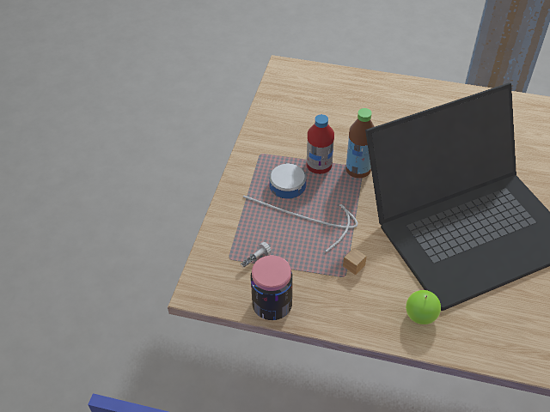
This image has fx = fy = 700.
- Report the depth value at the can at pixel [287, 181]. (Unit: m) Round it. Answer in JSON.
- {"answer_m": 1.6}
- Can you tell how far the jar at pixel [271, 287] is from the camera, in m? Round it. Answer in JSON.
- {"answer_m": 1.3}
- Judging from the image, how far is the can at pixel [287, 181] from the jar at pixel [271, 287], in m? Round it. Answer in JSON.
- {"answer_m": 0.4}
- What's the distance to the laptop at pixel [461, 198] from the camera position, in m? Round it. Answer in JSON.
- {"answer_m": 1.6}
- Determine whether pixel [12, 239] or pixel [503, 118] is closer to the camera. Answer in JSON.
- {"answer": "pixel [503, 118]"}
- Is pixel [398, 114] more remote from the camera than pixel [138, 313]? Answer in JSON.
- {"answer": false}
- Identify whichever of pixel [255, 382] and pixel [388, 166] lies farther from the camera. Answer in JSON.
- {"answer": "pixel [255, 382]"}
